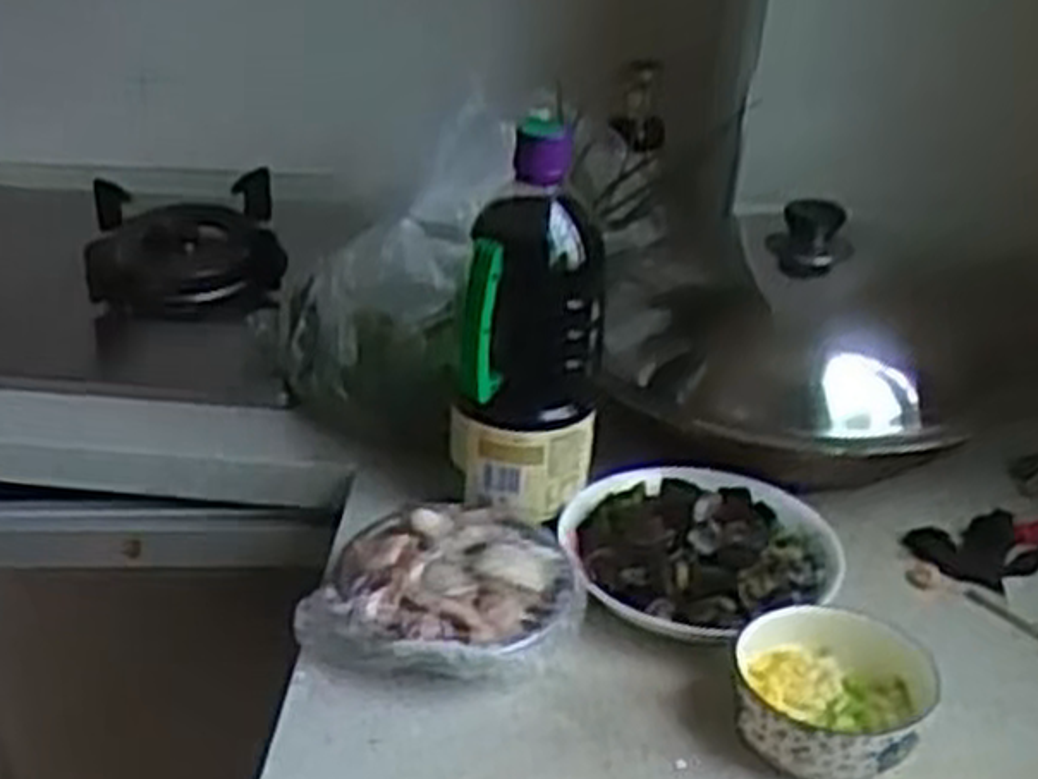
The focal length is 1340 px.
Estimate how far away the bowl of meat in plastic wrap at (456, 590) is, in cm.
83.7
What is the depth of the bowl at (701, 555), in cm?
86.5
